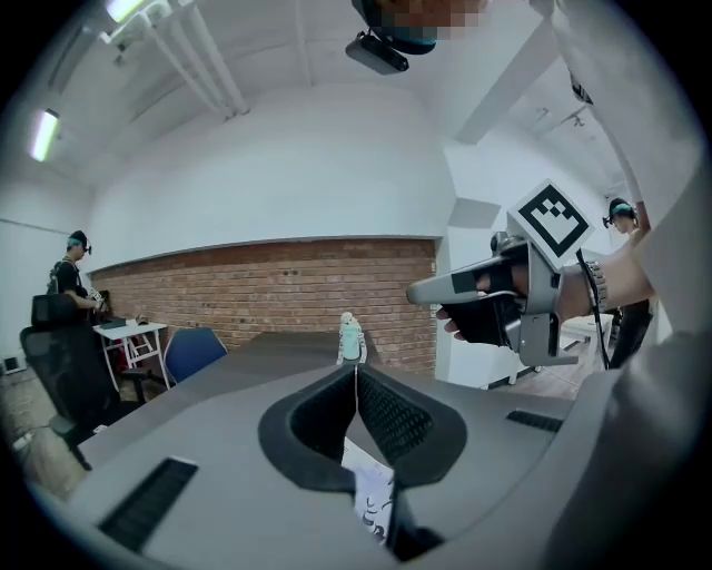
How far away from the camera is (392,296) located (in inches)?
52.92

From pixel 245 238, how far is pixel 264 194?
40.7cm

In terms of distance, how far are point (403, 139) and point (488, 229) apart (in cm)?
115.5

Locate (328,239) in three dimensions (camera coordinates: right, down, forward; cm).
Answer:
(-21.9, -34.3, 136.1)

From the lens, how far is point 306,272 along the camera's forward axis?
1.336 metres

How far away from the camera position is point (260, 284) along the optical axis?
131.3 centimetres

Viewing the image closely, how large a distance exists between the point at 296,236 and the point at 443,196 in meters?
1.261

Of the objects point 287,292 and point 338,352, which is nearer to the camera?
point 338,352

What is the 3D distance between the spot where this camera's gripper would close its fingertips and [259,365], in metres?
0.960

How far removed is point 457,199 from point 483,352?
3.890ft

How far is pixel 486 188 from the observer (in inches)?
40.81

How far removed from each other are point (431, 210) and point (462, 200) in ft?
0.921

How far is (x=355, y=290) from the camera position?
4.391ft

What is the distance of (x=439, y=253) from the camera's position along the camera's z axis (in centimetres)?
132.3

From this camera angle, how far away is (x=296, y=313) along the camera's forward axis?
130.6 cm

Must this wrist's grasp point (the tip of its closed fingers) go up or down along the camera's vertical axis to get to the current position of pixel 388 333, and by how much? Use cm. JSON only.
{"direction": "down", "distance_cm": 36.8}

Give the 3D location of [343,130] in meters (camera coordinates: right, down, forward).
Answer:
(-0.116, -1.441, 1.298)

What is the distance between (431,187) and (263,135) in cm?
173.2

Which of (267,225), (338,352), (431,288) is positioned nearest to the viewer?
(431,288)

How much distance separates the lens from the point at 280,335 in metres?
1.267

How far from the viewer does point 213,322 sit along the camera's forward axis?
1267 millimetres

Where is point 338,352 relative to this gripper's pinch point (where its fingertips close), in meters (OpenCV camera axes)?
(-0.113, 0.398, 0.912)

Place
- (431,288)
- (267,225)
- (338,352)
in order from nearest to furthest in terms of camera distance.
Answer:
(431,288)
(338,352)
(267,225)

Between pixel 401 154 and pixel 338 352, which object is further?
pixel 401 154

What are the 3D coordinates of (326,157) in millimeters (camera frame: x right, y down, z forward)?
(-250, -1076, 1265)

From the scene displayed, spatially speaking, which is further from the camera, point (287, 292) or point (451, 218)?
point (287, 292)

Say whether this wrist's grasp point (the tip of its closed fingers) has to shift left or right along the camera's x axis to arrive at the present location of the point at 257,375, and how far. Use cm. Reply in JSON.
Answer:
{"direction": "left", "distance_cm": 47.9}
